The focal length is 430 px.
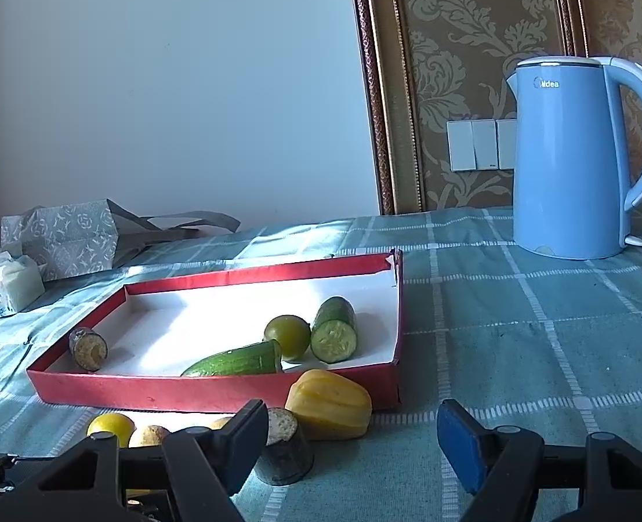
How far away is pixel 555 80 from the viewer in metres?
0.394

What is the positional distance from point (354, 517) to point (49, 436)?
25.1cm

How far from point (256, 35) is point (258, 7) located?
6.3cm

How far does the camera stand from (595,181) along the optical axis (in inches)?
15.97

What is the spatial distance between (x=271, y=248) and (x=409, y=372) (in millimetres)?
375

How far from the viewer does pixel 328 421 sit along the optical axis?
228 mm

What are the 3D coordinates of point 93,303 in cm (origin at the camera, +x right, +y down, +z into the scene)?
(-31.8, 5.2, 54.4)

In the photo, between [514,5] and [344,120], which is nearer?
[514,5]

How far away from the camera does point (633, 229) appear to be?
491 mm

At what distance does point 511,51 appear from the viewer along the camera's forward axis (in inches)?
25.48

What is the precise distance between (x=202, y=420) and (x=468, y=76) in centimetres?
67.9

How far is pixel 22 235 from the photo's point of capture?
0.658 m

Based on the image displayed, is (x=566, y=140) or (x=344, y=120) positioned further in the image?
(x=344, y=120)

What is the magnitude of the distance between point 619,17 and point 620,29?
0.089 feet

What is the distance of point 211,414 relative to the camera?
0.913 feet

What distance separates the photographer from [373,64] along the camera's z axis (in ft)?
2.262

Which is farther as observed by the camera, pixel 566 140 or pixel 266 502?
pixel 566 140

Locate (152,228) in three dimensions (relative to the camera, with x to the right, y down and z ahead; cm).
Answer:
(-31.2, -6.4, 76.4)

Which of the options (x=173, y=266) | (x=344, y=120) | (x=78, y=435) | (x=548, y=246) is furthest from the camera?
(x=344, y=120)

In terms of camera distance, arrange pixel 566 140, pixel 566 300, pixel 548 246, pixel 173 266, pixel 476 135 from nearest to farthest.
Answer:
pixel 566 300 < pixel 566 140 < pixel 548 246 < pixel 173 266 < pixel 476 135

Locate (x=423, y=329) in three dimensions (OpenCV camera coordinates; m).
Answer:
(0.084, 0.055, 0.346)

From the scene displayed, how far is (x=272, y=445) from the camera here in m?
0.203

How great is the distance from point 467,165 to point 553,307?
1.453 feet
